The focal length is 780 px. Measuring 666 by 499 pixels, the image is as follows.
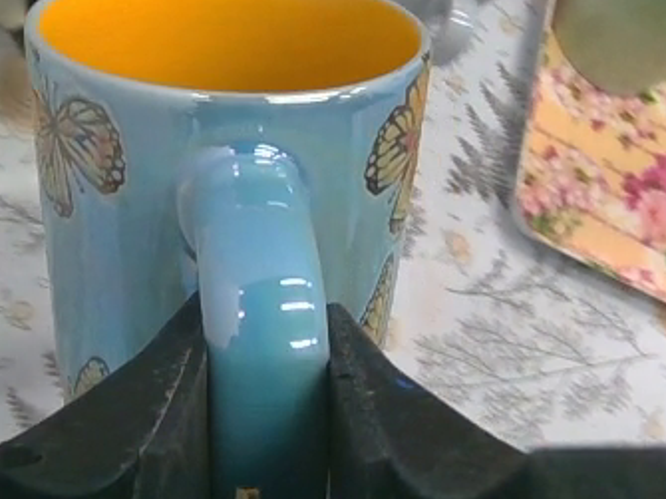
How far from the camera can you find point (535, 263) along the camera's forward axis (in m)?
0.419

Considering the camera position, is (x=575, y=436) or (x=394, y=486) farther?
(x=575, y=436)

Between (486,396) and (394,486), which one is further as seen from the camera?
(486,396)

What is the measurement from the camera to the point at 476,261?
0.402 metres

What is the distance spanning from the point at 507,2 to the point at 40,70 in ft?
1.198

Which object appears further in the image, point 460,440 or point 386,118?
point 386,118

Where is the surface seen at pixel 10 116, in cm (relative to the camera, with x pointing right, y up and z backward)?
(-13.4, 5.5, -31.3)

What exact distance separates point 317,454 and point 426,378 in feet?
0.865

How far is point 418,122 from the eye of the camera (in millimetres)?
156

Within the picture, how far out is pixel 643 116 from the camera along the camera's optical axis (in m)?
0.473

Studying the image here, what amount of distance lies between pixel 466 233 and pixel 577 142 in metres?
0.098

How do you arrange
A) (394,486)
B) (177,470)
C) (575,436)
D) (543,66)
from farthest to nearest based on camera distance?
(543,66) → (575,436) → (177,470) → (394,486)

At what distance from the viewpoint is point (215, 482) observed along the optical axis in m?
0.116

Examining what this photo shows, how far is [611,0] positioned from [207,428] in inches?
15.09

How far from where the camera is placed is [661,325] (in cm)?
44.9

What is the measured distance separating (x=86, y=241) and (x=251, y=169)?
0.041m

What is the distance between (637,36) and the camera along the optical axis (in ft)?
1.389

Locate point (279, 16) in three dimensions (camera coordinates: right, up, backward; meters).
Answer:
(-0.013, 0.057, -0.187)

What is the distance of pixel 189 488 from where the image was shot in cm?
10.1

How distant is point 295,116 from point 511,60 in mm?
341

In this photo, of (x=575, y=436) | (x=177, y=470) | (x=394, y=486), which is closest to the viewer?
(x=394, y=486)

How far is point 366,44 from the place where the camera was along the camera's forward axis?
0.181m

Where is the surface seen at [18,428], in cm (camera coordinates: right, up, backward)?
(-11.9, -6.8, -29.0)
